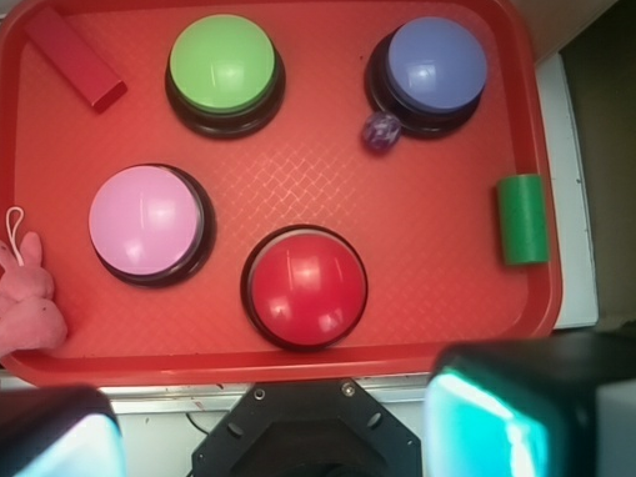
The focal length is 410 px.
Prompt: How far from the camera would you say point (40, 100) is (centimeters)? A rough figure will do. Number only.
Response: 29

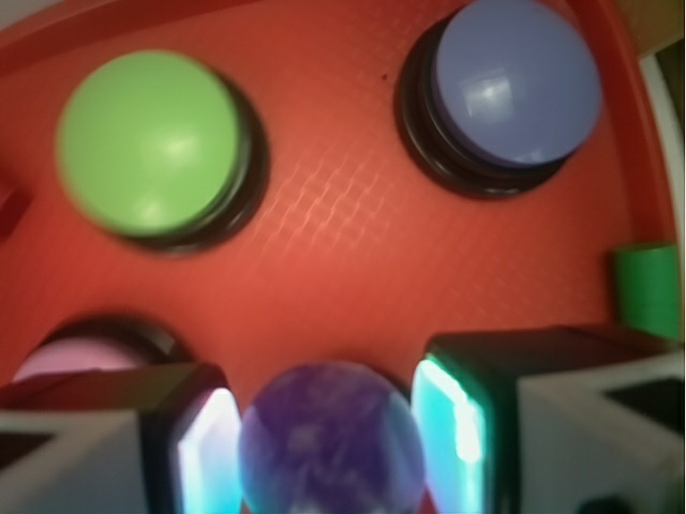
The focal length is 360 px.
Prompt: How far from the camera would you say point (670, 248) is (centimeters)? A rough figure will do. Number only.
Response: 15

